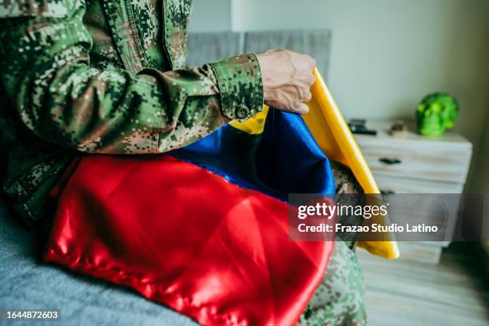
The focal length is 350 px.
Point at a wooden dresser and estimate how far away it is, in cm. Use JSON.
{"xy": [417, 172], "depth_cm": 134.8}
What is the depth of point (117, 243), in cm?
55.7
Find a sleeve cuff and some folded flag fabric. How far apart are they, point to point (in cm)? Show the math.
Sleeve cuff: pixel (240, 86), depth ≈ 57.0 cm
Folded flag fabric: pixel (202, 222), depth ≈ 54.7 cm
Offset in the image plane ≈ 22.6 cm
Depth offset = 57.0 - 54.7 = 2.3 cm
Distance = sqrt(offset in the image plane^2 + depth offset^2) = sqrt(22.6^2 + 2.3^2) = 22.7 cm
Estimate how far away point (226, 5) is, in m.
1.641
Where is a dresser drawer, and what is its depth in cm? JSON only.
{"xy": [417, 159], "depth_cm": 132.9}
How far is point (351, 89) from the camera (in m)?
1.701
